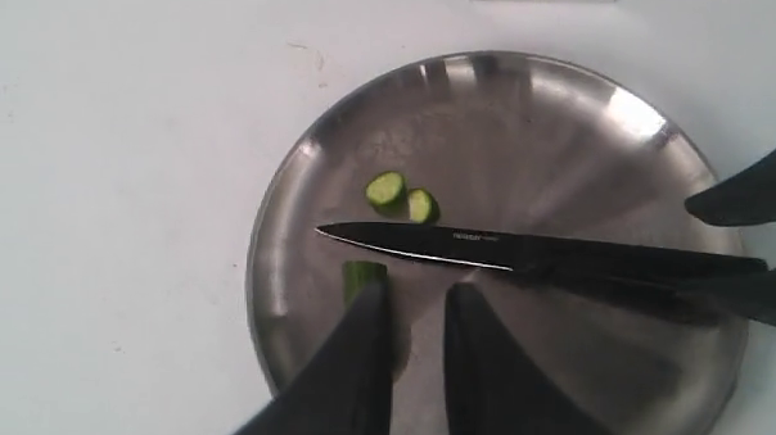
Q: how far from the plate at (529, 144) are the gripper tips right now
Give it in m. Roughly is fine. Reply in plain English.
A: I estimate 0.27 m.
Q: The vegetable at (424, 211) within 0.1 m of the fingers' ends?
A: No
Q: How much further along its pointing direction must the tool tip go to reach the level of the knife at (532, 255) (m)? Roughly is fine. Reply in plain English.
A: 0.19 m.
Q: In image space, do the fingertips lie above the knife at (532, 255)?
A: No.
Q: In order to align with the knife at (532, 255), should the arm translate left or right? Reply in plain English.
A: Easy: right.
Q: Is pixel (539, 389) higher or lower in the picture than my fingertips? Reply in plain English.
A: In the picture, pixel (539, 389) appears lower than the fingertips.
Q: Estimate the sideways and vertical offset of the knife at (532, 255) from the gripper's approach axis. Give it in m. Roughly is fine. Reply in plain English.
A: The sideways and vertical offset from the gripper's axis to the knife at (532, 255) is 0.06 m to the right and 0.09 m down.
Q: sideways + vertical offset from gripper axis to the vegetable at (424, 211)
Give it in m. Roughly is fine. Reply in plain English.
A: The gripper should go 0.01 m to the right and 0.08 m down.
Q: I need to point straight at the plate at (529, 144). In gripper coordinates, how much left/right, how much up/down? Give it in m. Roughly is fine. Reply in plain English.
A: Aligning the claw with the plate at (529, 144) in the end effector's frame takes 0.07 m to the right and 0.05 m down.
